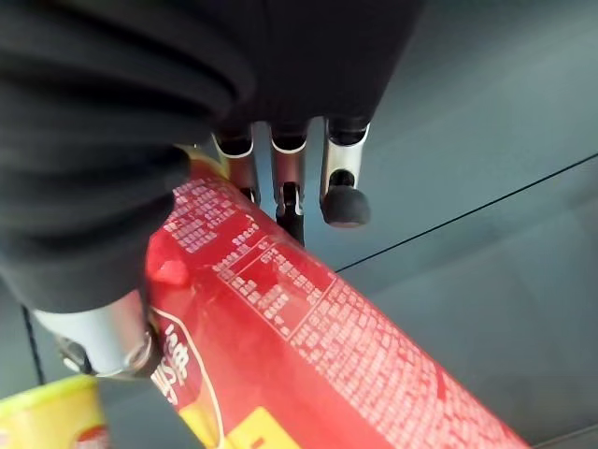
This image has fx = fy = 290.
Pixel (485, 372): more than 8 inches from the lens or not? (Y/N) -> Y
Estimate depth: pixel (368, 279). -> 0.312 meters
